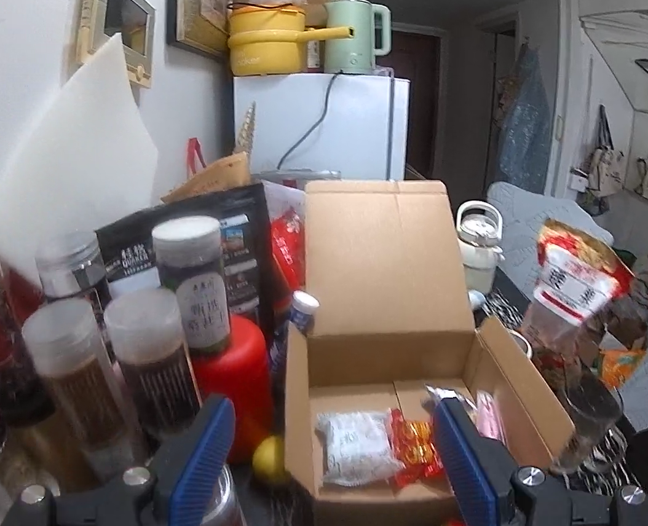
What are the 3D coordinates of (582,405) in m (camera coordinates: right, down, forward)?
(0.316, 0.165, 0.356)

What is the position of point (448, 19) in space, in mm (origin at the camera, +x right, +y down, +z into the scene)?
(1148, -2347, 2897)

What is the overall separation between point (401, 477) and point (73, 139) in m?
0.530

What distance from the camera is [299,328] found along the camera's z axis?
18.21 inches

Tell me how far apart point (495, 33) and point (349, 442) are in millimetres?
3457

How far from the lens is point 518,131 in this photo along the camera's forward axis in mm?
1989

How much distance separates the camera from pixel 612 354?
4.142 feet

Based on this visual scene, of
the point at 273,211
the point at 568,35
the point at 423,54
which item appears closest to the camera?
the point at 273,211

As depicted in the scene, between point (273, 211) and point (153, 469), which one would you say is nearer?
point (153, 469)

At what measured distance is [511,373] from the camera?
1.285 feet

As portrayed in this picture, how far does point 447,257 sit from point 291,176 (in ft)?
1.023

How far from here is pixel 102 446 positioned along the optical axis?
0.764 ft

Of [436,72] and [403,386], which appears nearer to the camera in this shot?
[403,386]

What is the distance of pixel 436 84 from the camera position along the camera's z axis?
3.589 m

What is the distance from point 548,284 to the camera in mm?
489

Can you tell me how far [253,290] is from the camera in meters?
0.454

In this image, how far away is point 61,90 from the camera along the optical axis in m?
0.326

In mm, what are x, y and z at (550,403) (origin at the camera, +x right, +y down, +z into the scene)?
(234, 139, 317)

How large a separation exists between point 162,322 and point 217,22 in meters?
0.954

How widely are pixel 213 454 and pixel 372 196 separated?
52.5cm

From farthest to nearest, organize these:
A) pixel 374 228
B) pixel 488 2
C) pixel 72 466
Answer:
pixel 488 2 → pixel 374 228 → pixel 72 466

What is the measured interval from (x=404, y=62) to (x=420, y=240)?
370.3 cm

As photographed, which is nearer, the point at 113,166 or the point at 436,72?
the point at 113,166
